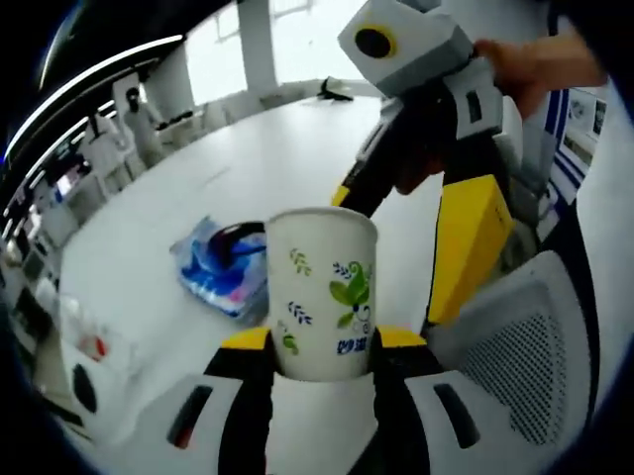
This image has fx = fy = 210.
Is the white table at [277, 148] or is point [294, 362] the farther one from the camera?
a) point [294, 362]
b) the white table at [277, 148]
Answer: b)
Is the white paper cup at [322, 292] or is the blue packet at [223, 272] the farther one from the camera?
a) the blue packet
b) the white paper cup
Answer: a)
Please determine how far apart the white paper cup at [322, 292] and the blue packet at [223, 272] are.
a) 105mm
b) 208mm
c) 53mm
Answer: b)
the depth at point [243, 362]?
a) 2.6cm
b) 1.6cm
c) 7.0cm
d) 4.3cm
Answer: c)
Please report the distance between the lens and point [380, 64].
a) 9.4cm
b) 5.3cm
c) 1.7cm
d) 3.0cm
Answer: a)
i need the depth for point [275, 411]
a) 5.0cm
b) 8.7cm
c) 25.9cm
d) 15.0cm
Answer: d)
